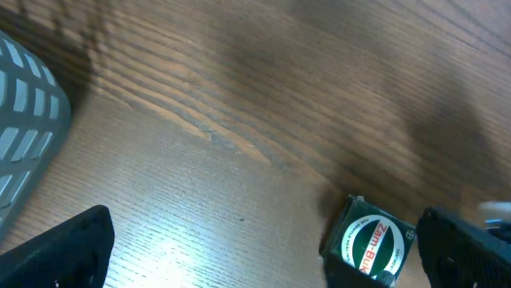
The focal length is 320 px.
[request] From the wrist camera, does the teal packet show up left or right of the gripper?
[reply] right
[request] Gripper-frame vertical error to the teal packet? (Unit: inches)
[reply] down by 5.6
[request] How far does the hand need to go straight ahead to be even with the teal packet? (Unit: inches) Leave out the unit.
[reply] 4.8
